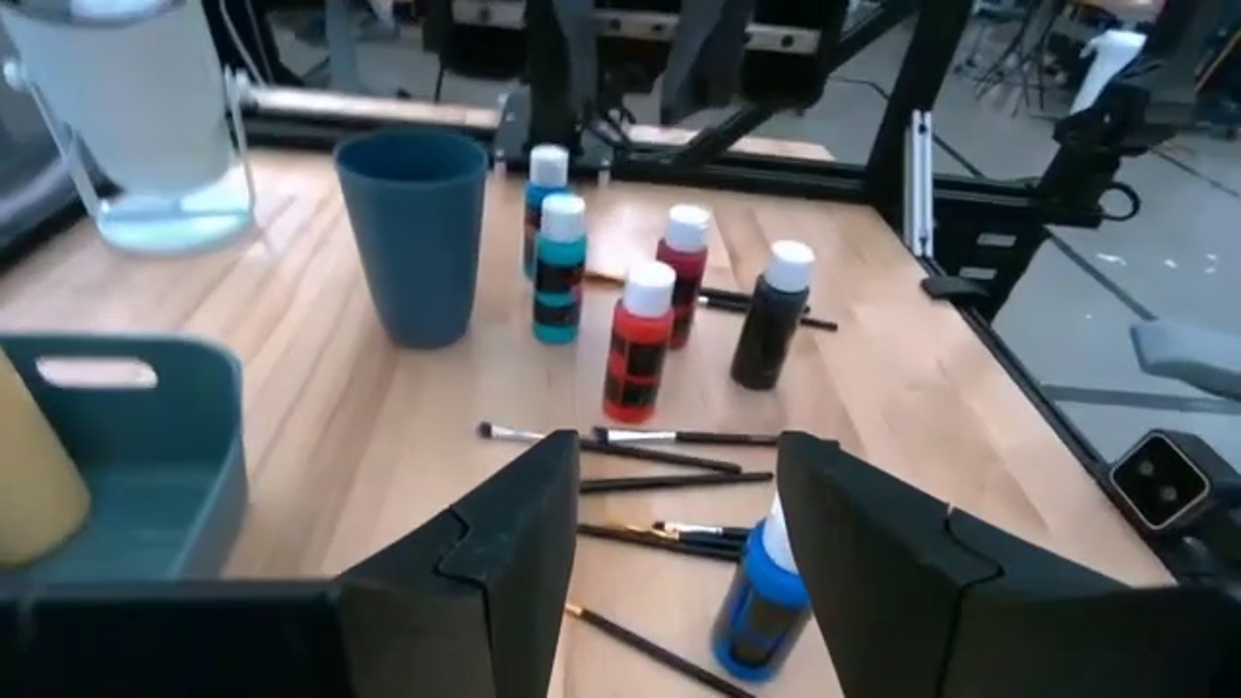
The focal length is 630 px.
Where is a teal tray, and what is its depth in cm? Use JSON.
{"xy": [144, 466], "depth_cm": 30.4}
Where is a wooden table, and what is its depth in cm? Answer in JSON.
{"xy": [332, 388], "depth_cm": 37.5}
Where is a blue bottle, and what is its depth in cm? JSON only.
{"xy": [763, 580], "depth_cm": 22.8}
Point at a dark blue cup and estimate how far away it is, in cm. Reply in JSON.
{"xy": [413, 231], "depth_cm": 34.6}
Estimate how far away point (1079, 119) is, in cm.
66.0
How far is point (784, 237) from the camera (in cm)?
60.5
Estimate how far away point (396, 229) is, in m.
0.345
